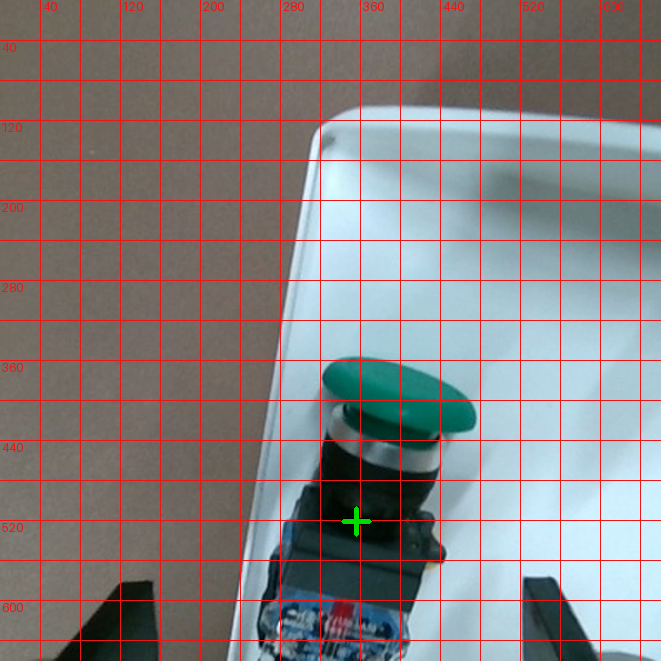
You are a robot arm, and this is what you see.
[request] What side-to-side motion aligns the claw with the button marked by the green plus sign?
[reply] 0.5 cm to the right.
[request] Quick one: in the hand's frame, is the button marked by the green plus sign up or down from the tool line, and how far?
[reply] 2.0 cm up.
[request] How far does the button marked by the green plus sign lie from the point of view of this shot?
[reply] 15.9 cm.
